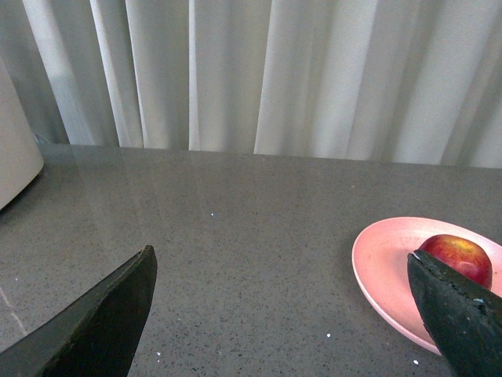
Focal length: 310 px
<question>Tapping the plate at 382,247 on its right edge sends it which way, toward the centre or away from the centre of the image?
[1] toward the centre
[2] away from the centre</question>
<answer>[1]</answer>
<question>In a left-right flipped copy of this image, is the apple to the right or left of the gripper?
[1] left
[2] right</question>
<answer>[1]</answer>
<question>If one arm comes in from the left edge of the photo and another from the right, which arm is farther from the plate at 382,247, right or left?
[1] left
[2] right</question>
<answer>[1]</answer>
